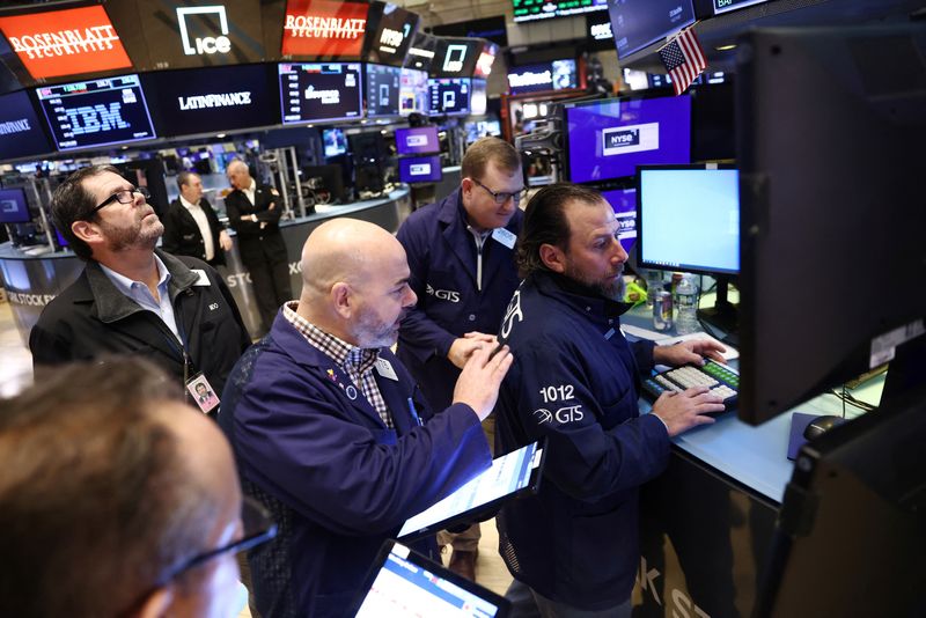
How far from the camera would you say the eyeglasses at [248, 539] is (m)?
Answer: Its depth is about 0.831 m.
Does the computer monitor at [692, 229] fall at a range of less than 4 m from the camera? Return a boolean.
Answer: True
